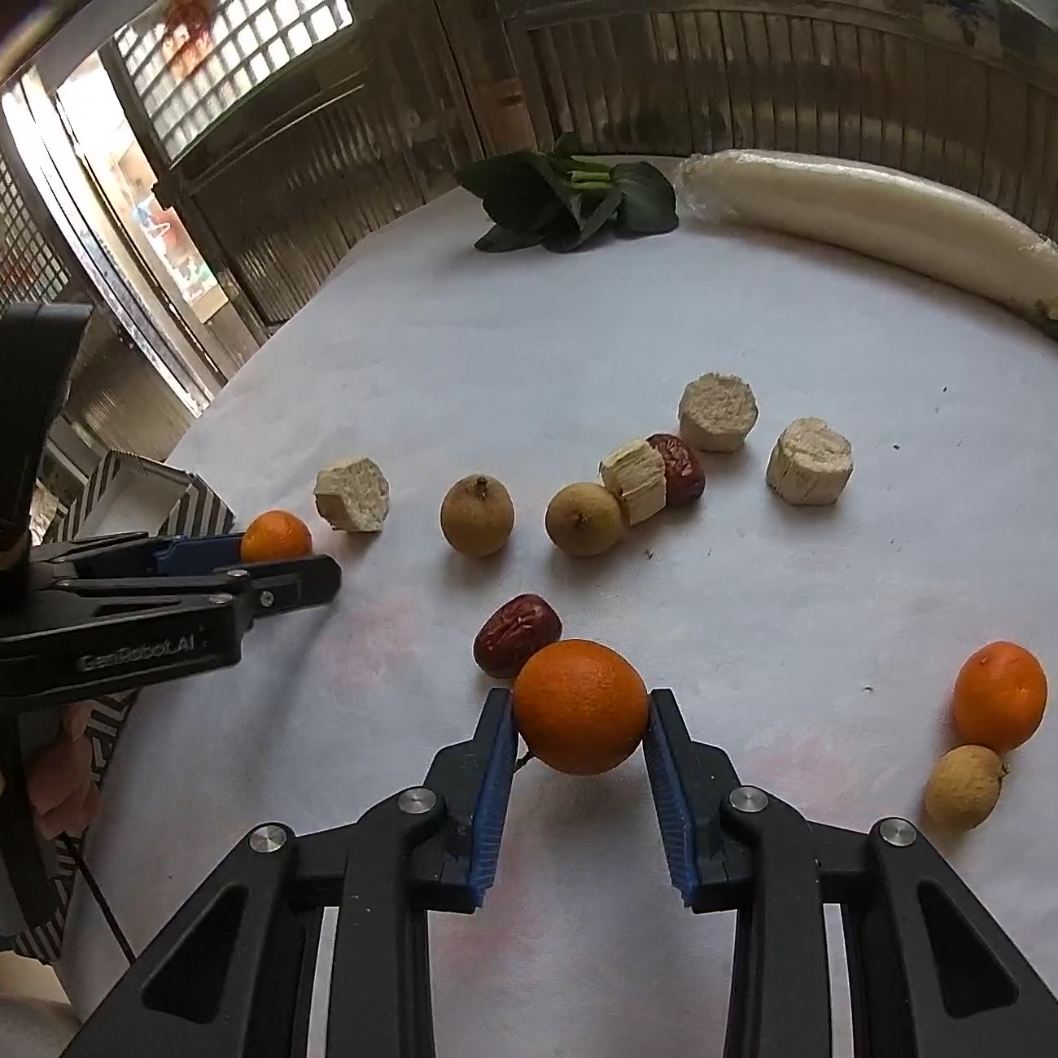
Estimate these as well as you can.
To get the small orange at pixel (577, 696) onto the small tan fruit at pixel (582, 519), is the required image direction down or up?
up
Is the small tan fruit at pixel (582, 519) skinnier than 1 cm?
No
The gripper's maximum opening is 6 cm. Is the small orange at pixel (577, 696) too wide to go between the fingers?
No
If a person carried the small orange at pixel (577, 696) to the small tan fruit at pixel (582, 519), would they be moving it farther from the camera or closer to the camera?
farther
